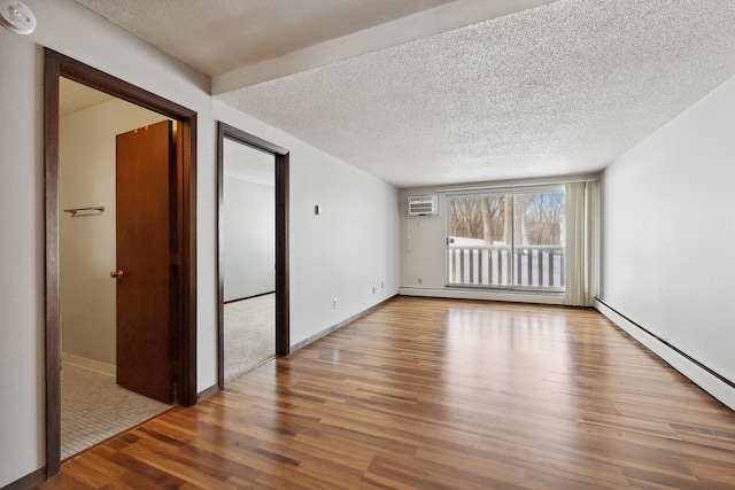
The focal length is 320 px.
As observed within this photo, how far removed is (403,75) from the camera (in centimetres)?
203

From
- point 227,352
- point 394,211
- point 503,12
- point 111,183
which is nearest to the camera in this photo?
point 503,12

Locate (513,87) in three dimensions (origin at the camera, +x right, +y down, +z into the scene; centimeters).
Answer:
(101, -109, 219)

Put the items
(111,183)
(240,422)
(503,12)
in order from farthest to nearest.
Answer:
(111,183)
(240,422)
(503,12)

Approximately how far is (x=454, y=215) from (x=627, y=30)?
474 centimetres

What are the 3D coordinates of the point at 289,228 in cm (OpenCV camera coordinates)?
(-78, -16, 318)

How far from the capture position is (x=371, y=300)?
16.9 feet

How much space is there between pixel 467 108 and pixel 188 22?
1.96 meters

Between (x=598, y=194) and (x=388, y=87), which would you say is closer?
(x=388, y=87)

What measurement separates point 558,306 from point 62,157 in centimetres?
666

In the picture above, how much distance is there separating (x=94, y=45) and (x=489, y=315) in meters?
4.94

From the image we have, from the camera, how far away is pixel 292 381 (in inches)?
101

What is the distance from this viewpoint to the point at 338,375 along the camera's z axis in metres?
2.65

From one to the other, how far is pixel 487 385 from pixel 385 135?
8.05 ft

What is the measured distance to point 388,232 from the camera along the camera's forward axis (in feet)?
19.4

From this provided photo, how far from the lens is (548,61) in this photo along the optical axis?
187cm

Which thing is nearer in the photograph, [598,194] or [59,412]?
[59,412]

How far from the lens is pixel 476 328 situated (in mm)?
3992

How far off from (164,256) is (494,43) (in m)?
2.45

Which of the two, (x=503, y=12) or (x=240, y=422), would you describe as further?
(x=240, y=422)

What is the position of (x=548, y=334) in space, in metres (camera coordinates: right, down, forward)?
(2.13, 1.06, 3.72)

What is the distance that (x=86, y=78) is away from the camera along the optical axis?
165 cm

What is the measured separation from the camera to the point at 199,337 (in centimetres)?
223
